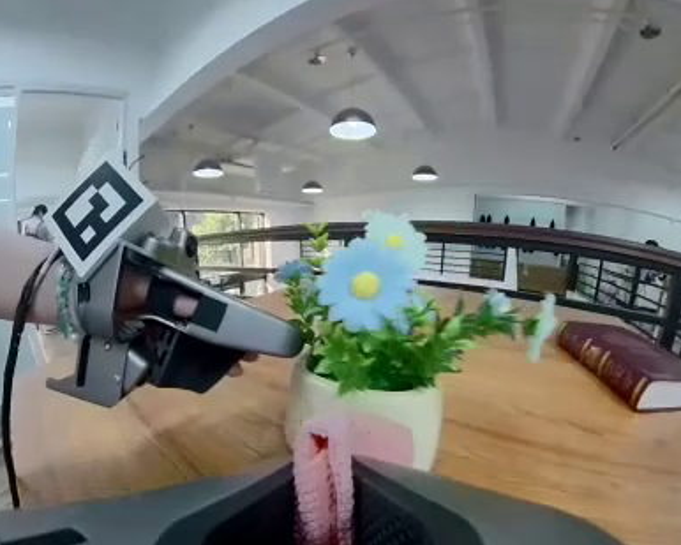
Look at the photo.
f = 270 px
Input: Out of the white pot at pixel (374, 406) and the pink cloth at pixel (325, 521), which is closer in?
Output: The pink cloth
Input: Find the depth of the surface at (249, 133). Say it as you would aloud.
Output: Five hundred three centimetres
Input: Check: the surface at (230, 390) nearer than 20 centimetres to camera? (Y/N)
Output: N
Input: I need the actual distance from the white pot at pixel (374, 406) to the pink cloth at pixel (325, 521), not the on-screen one. Say it as you would aloud.
Output: Nine centimetres
